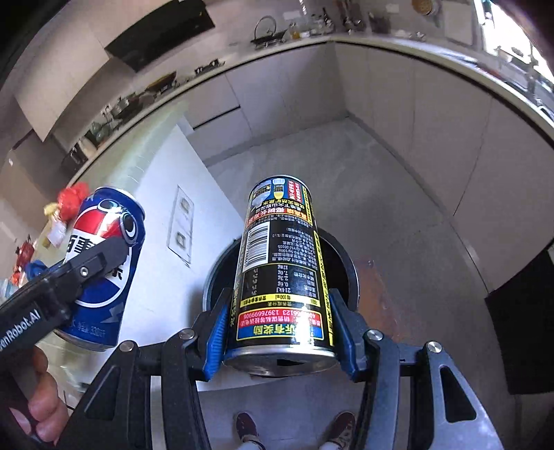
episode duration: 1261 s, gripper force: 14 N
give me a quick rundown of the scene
A wide-angle view of a kitchen with pale cabinets, a long curved-looking counter and a grey floor. A gripper holds a printed can in the middle of the frame, and a hand at the left works another gripper or tool next to a second can. A person's shoes show at the bottom, and cookware sits near the stove at the upper left.
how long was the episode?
The episode lasted 1261 s.
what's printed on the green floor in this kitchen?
The floor is grey, not green, and I don't see any print on it.
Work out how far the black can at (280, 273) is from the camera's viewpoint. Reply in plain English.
By my estimate, the black can at (280, 273) is 9.1 centimeters from the camera.
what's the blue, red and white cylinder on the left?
a Pepsi can
